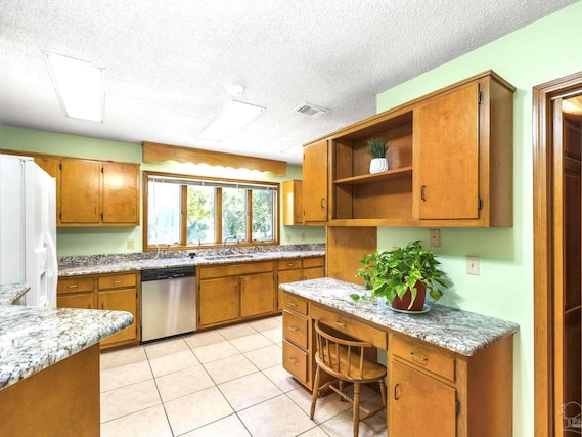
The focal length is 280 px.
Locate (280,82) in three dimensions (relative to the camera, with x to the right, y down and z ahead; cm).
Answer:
(-8, -107, 222)

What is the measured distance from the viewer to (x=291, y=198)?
4.94 metres

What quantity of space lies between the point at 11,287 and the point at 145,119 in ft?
6.51

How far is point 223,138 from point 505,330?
333 cm

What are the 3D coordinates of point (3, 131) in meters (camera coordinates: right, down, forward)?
(-3.16, -0.95, 3.08)

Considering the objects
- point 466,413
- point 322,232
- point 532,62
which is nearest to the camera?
point 466,413

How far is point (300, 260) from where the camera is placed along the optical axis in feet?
14.8

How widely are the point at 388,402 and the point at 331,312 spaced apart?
0.62m

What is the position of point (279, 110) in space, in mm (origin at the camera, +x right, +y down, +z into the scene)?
(-112, -1059, 2767)

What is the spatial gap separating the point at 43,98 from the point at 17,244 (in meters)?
1.45

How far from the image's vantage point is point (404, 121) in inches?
82.1

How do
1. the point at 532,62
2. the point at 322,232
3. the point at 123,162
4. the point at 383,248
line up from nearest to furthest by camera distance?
the point at 532,62
the point at 383,248
the point at 123,162
the point at 322,232

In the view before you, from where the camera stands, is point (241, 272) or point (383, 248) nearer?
point (383, 248)

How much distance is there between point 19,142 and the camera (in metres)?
3.15

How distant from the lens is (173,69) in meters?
2.01

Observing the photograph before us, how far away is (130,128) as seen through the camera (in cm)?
321

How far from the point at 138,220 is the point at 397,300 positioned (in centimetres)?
321

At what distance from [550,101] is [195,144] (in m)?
3.64

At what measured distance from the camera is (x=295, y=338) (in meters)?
2.39

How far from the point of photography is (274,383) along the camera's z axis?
2.49m

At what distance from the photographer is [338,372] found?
1802 mm

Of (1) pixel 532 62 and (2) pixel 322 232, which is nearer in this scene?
(1) pixel 532 62

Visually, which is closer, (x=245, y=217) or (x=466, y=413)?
(x=466, y=413)
